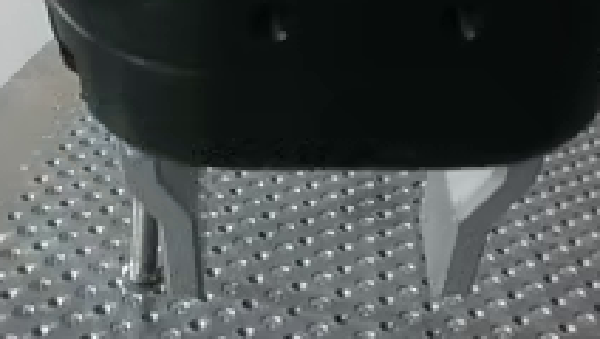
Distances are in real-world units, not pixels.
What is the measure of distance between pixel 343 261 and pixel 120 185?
12.7 cm

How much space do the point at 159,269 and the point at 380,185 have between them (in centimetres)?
15.7

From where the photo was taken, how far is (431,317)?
1.241 feet

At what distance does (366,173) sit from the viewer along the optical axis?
498 mm

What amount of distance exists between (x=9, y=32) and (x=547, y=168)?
100.2 cm

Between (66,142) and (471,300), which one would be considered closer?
(471,300)

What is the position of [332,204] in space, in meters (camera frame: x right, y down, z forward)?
(0.017, 0.019, 0.461)

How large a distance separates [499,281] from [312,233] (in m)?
0.093

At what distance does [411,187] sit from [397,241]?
0.200 feet

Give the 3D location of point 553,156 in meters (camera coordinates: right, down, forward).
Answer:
(0.160, -0.008, 0.556)

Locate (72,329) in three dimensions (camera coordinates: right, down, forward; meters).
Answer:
(-0.091, 0.064, 0.337)

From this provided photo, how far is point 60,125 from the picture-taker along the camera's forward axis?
0.500m

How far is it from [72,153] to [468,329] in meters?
0.234

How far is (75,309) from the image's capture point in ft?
1.142

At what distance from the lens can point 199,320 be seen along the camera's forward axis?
0.354 m

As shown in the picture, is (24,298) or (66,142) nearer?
(24,298)

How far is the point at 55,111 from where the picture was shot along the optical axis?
1.698 ft

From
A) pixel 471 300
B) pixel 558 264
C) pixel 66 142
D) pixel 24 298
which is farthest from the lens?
pixel 66 142

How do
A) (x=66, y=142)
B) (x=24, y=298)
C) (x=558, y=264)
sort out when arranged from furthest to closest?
(x=66, y=142) → (x=558, y=264) → (x=24, y=298)

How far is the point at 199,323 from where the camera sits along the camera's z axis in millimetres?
354

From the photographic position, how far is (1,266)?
14.47 inches

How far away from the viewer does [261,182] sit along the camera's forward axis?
47.2 cm
